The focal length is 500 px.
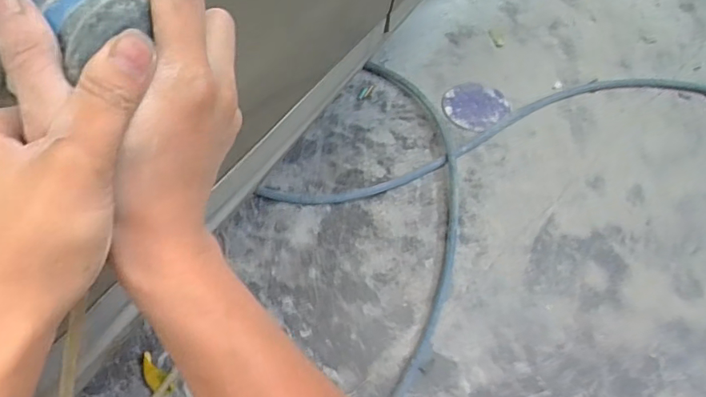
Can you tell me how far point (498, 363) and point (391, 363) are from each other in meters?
0.167

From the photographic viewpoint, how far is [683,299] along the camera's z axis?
0.855m

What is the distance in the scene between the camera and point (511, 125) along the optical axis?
3.396 ft

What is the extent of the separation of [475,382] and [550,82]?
700mm

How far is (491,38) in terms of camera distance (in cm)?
120.6

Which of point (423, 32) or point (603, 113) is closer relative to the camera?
point (603, 113)

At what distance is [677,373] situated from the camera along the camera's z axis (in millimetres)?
785

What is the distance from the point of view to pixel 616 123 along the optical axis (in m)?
1.038

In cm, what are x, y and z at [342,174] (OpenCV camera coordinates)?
(-1.9, -4.7, 97.3)

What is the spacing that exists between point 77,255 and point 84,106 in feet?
0.192

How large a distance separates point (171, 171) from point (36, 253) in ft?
0.213

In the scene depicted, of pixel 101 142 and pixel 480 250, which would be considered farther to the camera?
pixel 480 250

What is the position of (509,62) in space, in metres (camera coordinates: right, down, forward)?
(0.361, -0.313, 1.158)

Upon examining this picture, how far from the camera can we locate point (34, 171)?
0.184 meters

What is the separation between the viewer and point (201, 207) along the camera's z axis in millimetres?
258

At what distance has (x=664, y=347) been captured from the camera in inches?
31.63

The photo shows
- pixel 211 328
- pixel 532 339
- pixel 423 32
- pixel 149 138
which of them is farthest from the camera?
pixel 423 32

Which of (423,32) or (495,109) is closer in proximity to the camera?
(495,109)

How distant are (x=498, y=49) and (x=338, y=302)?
28.96 inches

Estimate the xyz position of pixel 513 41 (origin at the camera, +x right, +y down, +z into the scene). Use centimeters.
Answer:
(38.3, -37.6, 120.1)

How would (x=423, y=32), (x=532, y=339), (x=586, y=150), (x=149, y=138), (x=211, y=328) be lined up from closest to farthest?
(x=149, y=138) → (x=211, y=328) → (x=532, y=339) → (x=586, y=150) → (x=423, y=32)

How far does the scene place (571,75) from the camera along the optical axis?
1132 mm

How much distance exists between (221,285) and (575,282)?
2.457 ft
